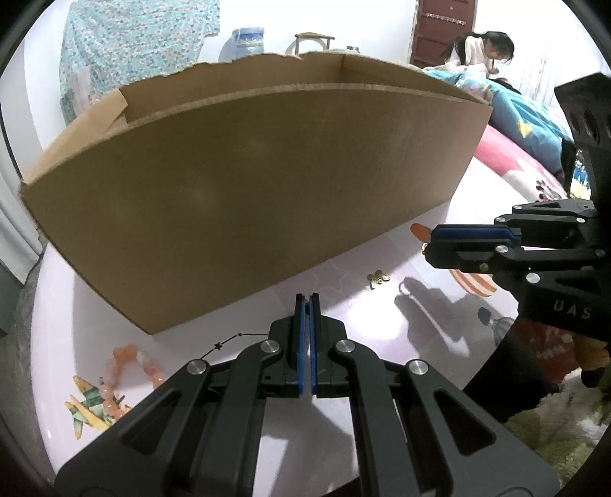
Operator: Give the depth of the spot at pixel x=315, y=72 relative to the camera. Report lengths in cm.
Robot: It's roughly 24.9 centimeters from the lens.
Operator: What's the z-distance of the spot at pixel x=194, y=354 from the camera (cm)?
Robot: The depth is 10.9 centimeters.
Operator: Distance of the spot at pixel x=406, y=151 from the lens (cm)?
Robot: Estimated at 10.9 centimeters.
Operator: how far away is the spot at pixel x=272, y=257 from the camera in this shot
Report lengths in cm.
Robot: Roughly 11.8 centimeters from the viewpoint.
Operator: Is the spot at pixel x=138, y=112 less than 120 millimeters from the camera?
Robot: Nope.
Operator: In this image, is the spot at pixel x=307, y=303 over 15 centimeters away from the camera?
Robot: Nope.
